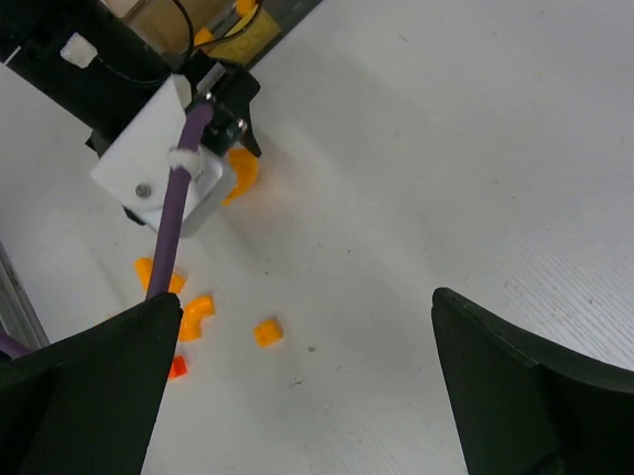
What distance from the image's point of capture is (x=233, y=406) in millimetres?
340

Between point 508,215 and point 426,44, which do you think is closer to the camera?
point 508,215

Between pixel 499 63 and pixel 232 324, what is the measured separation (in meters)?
0.284

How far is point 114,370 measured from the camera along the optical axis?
103mm

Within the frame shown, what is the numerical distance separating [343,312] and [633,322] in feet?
0.599

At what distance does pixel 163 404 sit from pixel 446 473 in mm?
228

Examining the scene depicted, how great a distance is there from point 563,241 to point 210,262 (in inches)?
10.52

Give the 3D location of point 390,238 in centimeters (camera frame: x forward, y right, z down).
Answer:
(32.0, 5.4, 0.1)

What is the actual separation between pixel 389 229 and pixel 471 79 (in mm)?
127

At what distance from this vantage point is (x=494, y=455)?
0.096 meters

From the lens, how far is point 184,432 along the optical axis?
351 mm

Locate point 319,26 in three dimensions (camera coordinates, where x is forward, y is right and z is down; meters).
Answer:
(0.379, 0.002, -0.183)

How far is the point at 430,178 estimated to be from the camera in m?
0.318

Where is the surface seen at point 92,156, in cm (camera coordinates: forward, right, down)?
(44.9, -23.0, -8.3)

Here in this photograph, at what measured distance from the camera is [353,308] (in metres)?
0.321

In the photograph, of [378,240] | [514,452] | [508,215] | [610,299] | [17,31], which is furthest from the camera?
[378,240]

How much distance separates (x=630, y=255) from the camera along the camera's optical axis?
264 mm

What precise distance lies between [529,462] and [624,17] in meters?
0.331

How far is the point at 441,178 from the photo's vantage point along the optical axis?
0.315 m

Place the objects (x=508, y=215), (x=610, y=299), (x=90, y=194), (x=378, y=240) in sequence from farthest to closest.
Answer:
(x=90, y=194), (x=378, y=240), (x=508, y=215), (x=610, y=299)

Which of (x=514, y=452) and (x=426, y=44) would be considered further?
(x=426, y=44)

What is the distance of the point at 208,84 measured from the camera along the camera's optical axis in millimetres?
229

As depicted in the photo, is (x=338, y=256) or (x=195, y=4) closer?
(x=338, y=256)
